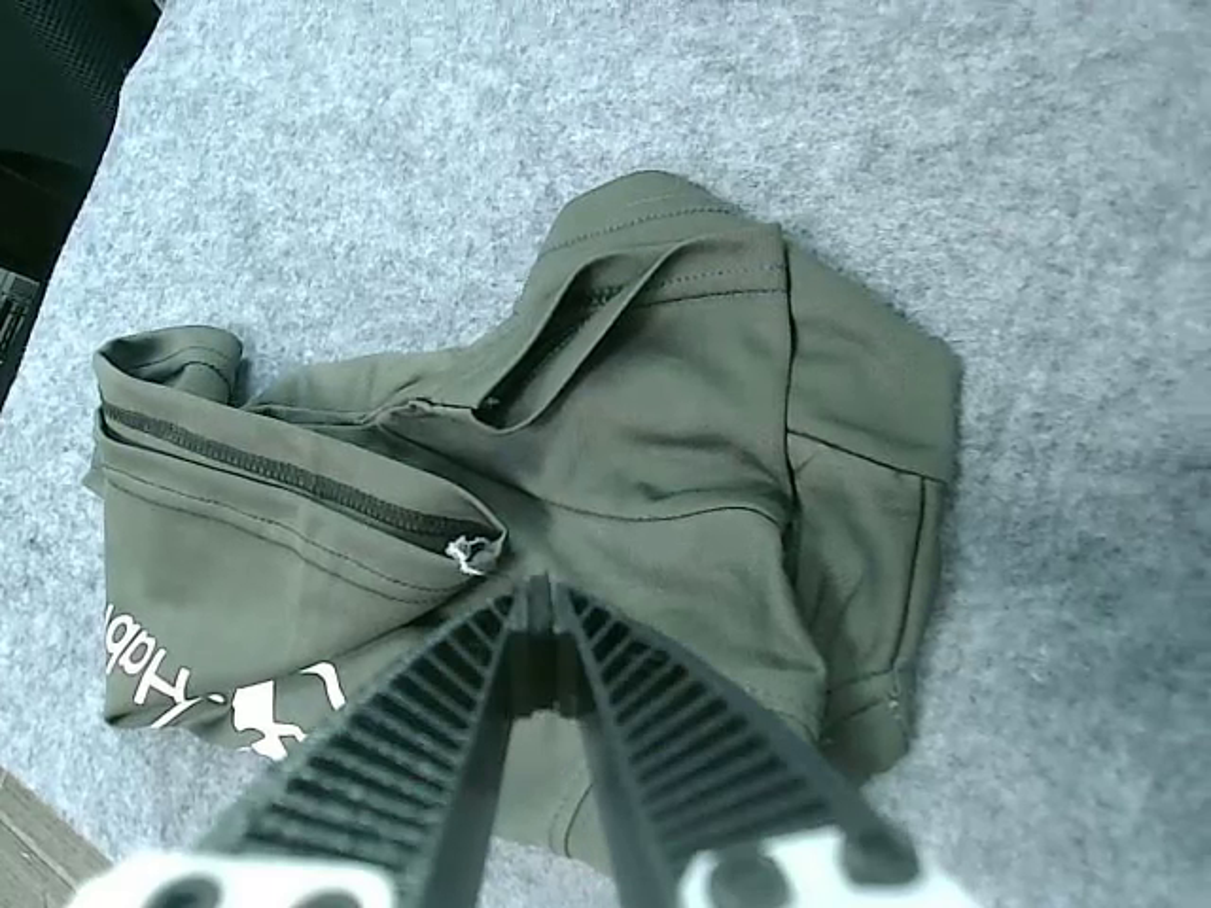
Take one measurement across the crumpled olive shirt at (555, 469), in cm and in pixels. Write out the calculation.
Real size: about 26.0 cm
Endpoints: (96, 451), (952, 485)
Size in pixels = sqrt((952 - 96)^2 + (485 - 451)^2) = 857 px
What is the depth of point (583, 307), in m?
0.251
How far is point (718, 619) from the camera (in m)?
0.217
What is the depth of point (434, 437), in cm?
26.5
